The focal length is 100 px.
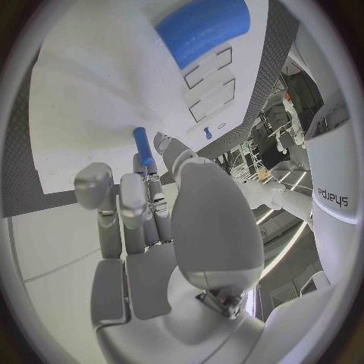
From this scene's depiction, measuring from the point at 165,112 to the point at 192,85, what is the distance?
48 mm

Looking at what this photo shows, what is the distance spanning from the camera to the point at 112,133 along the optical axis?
0.352 feet

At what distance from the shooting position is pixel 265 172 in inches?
123.52

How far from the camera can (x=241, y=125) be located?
0.305m

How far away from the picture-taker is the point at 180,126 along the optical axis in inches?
6.86

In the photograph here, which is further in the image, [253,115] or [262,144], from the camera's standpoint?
[262,144]

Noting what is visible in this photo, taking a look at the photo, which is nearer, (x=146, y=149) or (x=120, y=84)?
(x=120, y=84)

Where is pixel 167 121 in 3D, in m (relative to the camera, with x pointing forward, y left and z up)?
(0.147, 0.017, 0.075)

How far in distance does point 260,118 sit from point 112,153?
2917mm

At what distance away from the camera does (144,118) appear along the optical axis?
11.9cm

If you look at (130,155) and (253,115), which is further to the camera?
(253,115)

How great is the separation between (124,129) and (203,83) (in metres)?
0.106

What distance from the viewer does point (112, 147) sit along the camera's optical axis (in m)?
0.129

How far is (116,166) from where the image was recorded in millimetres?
181

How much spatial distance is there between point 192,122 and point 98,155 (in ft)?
0.541

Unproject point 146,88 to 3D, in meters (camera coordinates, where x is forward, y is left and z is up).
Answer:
(0.084, 0.033, 0.076)

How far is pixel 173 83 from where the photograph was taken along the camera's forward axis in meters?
0.092

